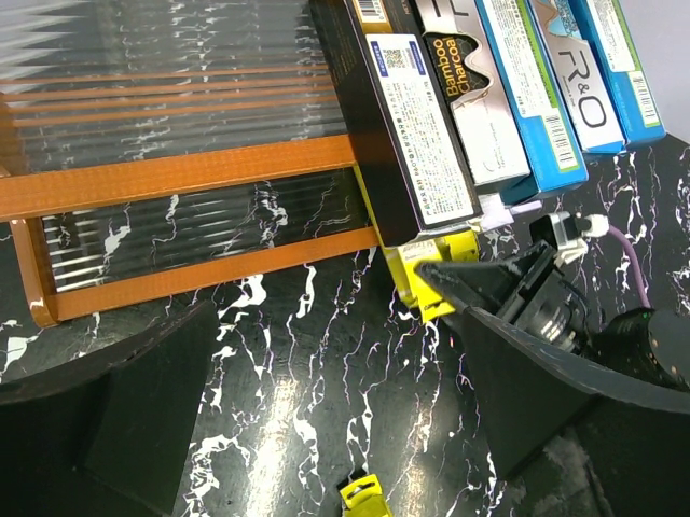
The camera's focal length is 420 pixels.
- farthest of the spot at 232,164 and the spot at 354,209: the spot at 354,209
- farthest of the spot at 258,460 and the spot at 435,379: the spot at 435,379
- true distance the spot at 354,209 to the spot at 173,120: 19.7 centimetres
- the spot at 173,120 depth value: 39.7 centimetres
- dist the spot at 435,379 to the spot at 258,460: 19.4 centimetres
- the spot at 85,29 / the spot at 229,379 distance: 34.8 centimetres
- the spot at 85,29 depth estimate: 38.3 centimetres
